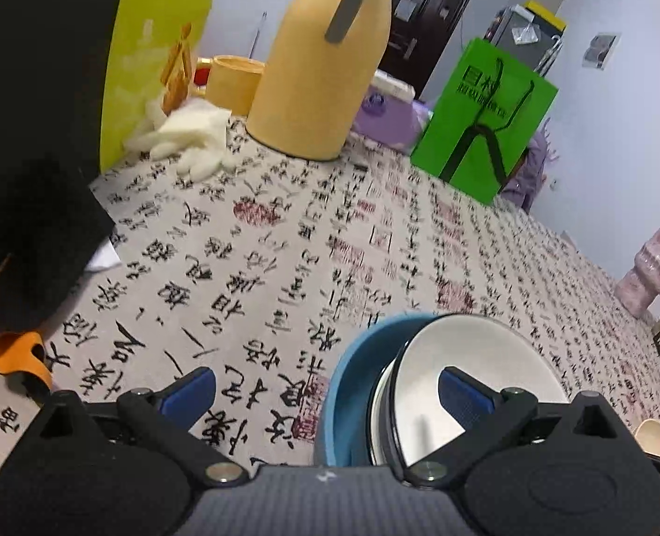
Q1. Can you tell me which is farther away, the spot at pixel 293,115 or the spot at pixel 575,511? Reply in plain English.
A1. The spot at pixel 293,115 is the farther one.

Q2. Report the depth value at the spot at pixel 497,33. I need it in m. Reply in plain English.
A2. The depth is 2.287m.

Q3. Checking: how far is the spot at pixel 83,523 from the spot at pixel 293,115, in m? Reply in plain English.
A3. Close to 0.437m.

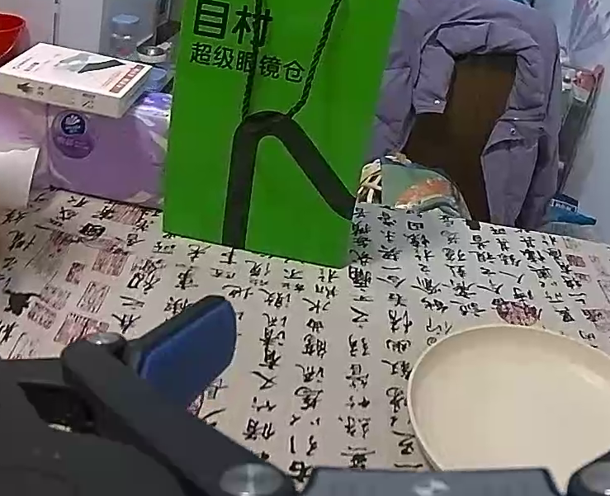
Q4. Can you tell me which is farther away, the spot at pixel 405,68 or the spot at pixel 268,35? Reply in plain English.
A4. The spot at pixel 405,68 is the farther one.

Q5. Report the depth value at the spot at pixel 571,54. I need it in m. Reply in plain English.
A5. The depth is 2.178m.

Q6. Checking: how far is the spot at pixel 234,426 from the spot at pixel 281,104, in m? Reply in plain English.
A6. Close to 0.258m.

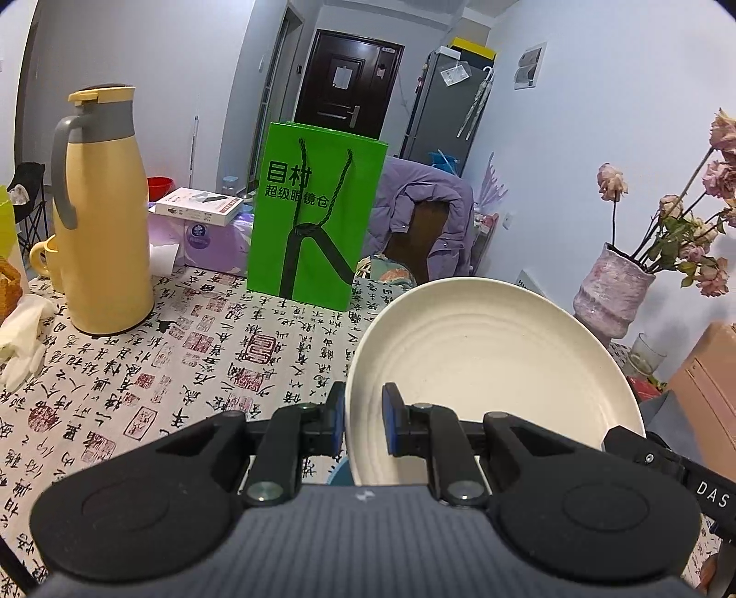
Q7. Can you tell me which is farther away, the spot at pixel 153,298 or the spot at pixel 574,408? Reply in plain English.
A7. The spot at pixel 153,298 is the farther one.

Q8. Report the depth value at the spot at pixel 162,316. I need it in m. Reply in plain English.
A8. The depth is 0.434m.

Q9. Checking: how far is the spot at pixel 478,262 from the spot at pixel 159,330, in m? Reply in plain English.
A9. Close to 2.024m.

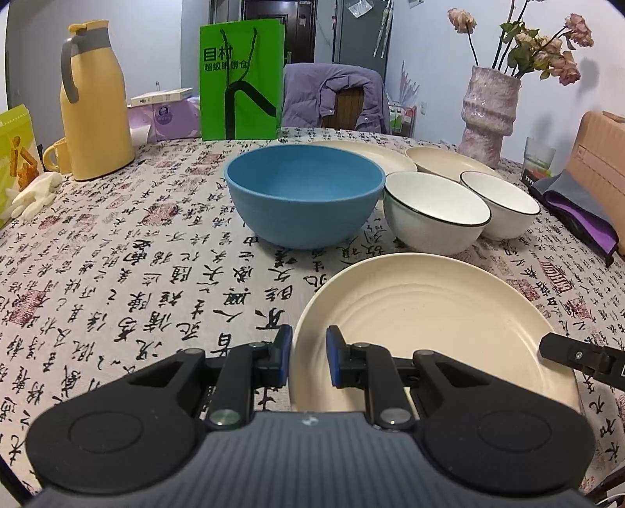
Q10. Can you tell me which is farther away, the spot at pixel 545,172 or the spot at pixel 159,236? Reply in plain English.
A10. The spot at pixel 545,172 is the farther one.

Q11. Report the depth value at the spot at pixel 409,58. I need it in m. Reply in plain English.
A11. The depth is 1.881m.

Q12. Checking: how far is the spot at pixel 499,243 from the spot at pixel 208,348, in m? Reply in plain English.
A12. Close to 0.351m.

